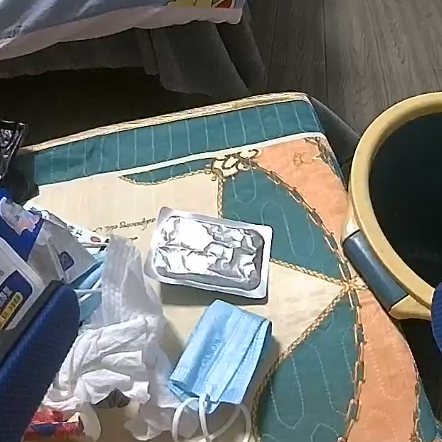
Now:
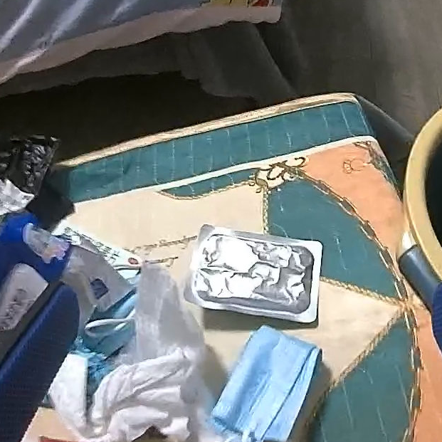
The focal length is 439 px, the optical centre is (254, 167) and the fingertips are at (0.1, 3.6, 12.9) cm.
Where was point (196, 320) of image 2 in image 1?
[155, 293]
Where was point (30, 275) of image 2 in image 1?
[2, 247]
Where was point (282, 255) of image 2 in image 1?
[235, 236]
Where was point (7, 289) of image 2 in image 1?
out of view
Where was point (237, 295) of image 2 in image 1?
[193, 271]
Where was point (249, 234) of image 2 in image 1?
[205, 217]
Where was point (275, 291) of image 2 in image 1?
[228, 269]
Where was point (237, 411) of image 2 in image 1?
[193, 377]
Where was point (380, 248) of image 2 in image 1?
[326, 234]
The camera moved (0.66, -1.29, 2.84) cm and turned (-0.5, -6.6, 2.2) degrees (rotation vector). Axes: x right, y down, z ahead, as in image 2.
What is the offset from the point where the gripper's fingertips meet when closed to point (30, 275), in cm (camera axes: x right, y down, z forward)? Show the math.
In image 1: (2, 247)
Lens distortion: too large to triangulate
Depth ≈ 26.1 cm
Right of the camera ≈ -15.1 cm
Down from the camera ≈ 7.3 cm
From the fingertips = (right, down, depth) - fingertips = (-15.1, 7.3, 26.1) - (0.1, 3.6, 12.9) = (-15.2, 3.7, 13.2) cm
Between the fingers? no
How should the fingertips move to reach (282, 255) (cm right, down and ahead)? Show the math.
In image 1: (235, 236)
Lens distortion: small
With the camera's turn undone = (235, 236) rotated by (0.5, 6.6, -2.2) degrees = (288, 232)
Disparity in y = 232 - 255 = -23 px
Pixels from centre = 232 - 167 = 65 px
Depth = (focal length · move down - pixels from centre · move ahead) / disparity = (439 · (-1.29) - 65 · 2.84) / (-23) = (-566.31 - 184.6) / (-23) = -750.91 / (-23) = 32.6 cm
Right of the camera = (x - centre x) · depth / focal length = (282 - 254) · 32.6 / 439 = 2.1 cm
Down from the camera = (y - centre y) · depth / focal length = (255 - 167) · 32.6 / 439 = 6.5 cm
From the fingertips = (right, down, depth) - fingertips = (2.1, 6.5, 32.6) - (0.1, 3.6, 12.9) = (2.0, 2.9, 19.7) cm
Between the fingers? no
